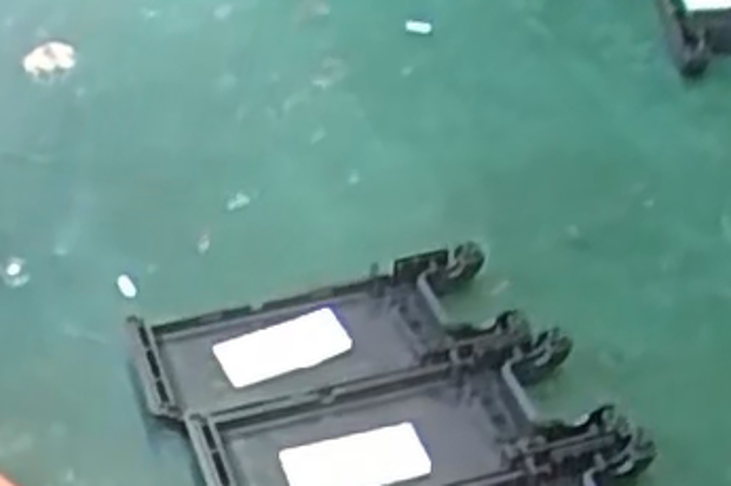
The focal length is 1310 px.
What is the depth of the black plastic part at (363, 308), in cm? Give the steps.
Opposite edges: (128, 344), (483, 265)
Physical size ≈ 9.9 cm
Size in pixels = sqrt((483 - 128)^2 + (344 - 265)^2) = 364 px
Distance = focal length * physical size / size in pixels = 1310 * 9.9 / 364 = 35.6 cm
